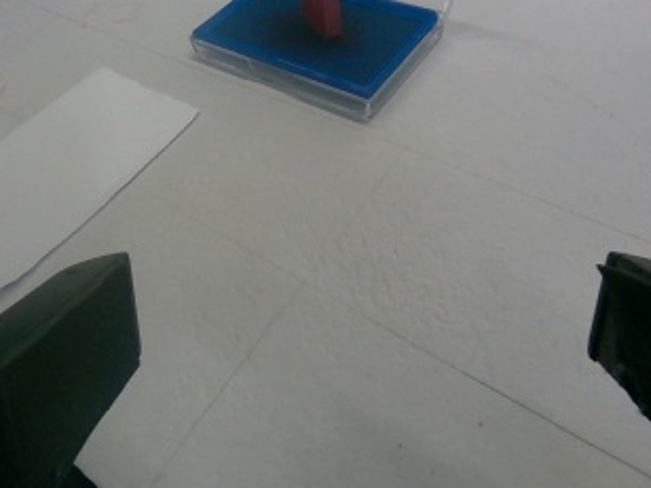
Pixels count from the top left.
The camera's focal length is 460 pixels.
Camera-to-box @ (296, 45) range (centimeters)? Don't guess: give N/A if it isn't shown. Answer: 27.3 cm.
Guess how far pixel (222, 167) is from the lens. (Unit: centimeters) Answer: 24.6 cm.
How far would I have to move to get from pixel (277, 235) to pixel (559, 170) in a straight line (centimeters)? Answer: 14.0 cm.
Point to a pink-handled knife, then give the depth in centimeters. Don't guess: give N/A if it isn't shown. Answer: N/A
